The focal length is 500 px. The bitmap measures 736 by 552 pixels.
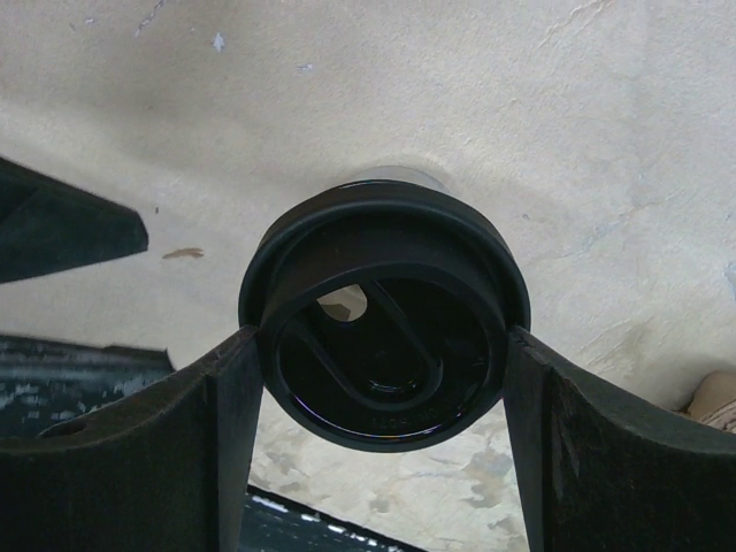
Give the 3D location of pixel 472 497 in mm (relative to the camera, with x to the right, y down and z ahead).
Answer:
(65, 138, 305)

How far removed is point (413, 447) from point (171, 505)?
8.3 cm

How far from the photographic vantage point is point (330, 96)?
8.45 inches

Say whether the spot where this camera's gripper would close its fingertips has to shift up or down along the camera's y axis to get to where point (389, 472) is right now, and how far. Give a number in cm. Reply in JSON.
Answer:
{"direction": "down", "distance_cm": 10.1}

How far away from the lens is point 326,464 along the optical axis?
30.2cm

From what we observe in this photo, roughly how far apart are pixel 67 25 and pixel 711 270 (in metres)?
0.308

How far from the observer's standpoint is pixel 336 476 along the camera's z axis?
1.003ft

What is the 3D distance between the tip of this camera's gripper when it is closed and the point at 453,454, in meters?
0.174

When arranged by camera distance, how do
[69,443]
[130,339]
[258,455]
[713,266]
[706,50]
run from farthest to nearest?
[258,455]
[130,339]
[713,266]
[706,50]
[69,443]

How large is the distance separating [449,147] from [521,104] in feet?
0.115

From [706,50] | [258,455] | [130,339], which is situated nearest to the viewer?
[706,50]

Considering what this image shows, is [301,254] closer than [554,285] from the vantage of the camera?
Yes

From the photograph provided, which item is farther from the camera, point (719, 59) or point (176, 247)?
point (176, 247)

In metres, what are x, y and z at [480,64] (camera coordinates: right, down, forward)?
(0.046, -0.087, 0.205)

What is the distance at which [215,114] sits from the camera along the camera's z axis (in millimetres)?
222

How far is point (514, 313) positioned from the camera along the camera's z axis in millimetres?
142

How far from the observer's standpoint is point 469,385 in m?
0.142

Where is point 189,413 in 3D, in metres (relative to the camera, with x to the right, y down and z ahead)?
(-0.032, 0.025, 0.091)

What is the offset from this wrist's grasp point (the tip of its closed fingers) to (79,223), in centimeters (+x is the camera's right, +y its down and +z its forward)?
(-9.3, -3.4, 0.7)

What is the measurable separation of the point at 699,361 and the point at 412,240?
213 millimetres

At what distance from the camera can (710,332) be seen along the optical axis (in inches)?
9.68

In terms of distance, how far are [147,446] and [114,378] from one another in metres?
0.043

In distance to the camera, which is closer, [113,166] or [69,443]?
[69,443]

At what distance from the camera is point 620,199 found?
0.729 feet

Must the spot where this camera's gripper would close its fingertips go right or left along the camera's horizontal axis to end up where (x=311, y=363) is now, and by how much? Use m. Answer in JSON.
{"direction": "left", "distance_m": 0.021}

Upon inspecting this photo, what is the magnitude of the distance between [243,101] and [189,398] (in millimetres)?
161

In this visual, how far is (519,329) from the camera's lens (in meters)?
0.135
